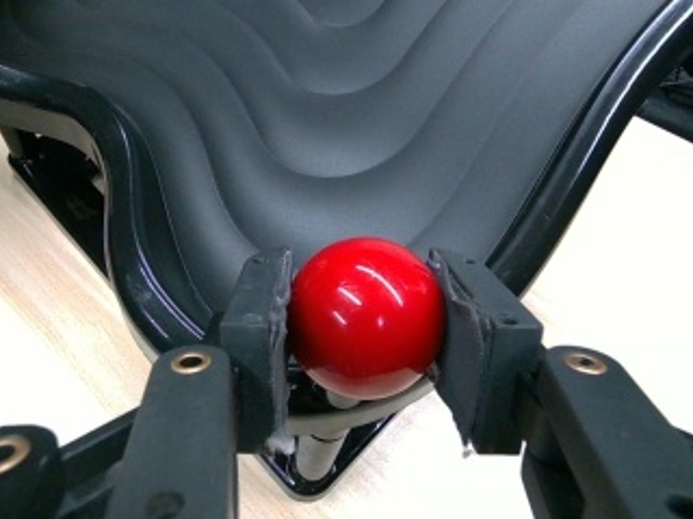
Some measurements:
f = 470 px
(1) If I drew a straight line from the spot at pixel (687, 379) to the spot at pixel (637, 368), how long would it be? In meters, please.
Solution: 0.027 meters
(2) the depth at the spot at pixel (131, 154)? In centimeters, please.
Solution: 14.6 centimeters
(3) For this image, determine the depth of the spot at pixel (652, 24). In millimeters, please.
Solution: 132 millimeters
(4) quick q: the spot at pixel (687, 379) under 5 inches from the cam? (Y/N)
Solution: N
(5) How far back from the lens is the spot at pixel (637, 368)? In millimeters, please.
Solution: 261 millimeters
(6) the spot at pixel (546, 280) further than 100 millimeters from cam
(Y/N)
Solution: Y
